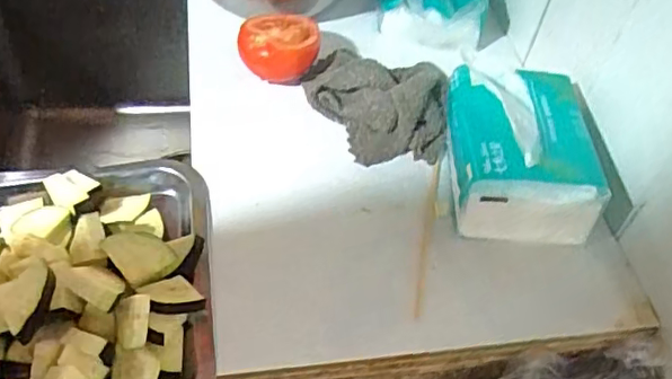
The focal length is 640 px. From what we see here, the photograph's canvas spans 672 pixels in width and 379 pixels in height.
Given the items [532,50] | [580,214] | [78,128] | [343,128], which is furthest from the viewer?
[78,128]

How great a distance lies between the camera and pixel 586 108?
0.490 meters

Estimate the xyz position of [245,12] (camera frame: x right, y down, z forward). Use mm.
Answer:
(-83, -162, 591)

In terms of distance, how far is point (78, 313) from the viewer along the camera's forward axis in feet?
1.246

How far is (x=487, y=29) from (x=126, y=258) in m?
0.423

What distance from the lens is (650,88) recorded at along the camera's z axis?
1.391 feet

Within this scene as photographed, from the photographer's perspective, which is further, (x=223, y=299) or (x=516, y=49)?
(x=516, y=49)

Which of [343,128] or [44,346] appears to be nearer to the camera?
[44,346]

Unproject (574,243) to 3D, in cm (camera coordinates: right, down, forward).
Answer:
(16.9, 3.8, 45.5)

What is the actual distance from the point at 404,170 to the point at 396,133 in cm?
3.1

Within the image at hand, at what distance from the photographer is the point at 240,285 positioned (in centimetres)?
43.3

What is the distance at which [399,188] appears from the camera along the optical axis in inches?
18.66

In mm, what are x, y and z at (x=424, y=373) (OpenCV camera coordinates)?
(58, 121, 421)

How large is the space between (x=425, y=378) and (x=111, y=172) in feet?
0.877

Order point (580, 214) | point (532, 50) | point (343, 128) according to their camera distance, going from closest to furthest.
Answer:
point (580, 214) < point (343, 128) < point (532, 50)

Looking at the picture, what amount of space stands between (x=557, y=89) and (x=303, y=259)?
223mm

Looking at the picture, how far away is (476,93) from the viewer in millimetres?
467

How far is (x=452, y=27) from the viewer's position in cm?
57.1

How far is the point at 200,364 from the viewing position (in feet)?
1.228

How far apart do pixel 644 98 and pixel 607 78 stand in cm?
4.7

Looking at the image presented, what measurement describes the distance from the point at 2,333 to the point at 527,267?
34.2 cm

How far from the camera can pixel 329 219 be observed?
18.06 inches

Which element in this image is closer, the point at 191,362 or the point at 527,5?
the point at 191,362
